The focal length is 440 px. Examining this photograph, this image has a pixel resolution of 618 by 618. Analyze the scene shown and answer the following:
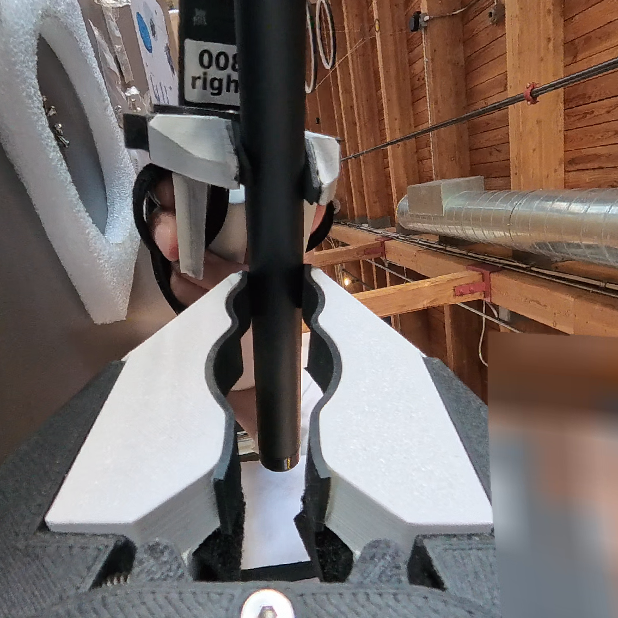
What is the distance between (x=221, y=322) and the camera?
105 mm

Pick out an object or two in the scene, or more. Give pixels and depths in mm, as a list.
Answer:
- black driver handle (274, 197): 114 mm

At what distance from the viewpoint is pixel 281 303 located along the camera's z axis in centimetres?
12.9

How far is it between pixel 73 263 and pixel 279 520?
26.4 centimetres

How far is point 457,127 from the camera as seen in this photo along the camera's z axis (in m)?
4.192

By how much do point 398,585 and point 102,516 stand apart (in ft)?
0.140

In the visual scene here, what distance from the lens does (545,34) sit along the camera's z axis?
9.464ft

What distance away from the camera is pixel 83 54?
203 millimetres

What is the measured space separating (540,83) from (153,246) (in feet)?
11.426

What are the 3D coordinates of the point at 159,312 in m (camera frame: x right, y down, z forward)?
(-0.108, 0.003, 0.306)

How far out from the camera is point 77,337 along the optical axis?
0.163m

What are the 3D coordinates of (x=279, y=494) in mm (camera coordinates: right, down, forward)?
(-27, 155, 364)

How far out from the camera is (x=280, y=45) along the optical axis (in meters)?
0.097

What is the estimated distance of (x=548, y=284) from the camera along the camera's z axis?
271.2cm
